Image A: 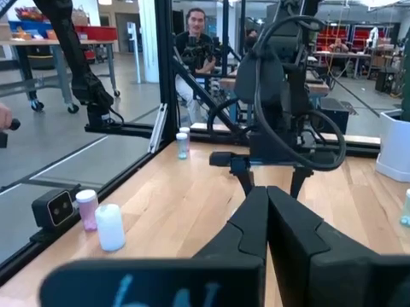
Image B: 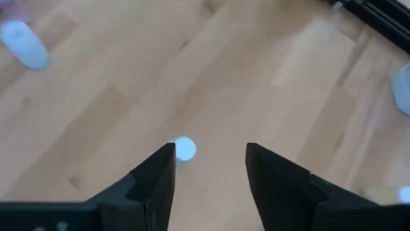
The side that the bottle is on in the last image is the left.
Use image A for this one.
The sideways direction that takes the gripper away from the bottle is right.
